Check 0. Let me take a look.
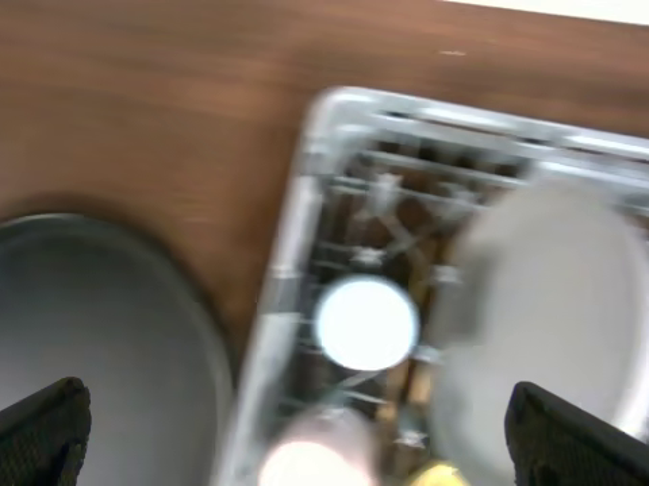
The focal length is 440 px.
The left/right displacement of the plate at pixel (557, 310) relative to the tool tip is 14.4 centimeters to the right.
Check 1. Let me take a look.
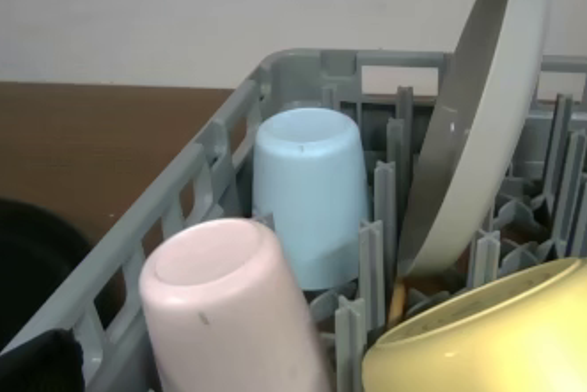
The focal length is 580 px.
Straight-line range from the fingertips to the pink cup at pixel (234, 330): 12.9 centimeters.
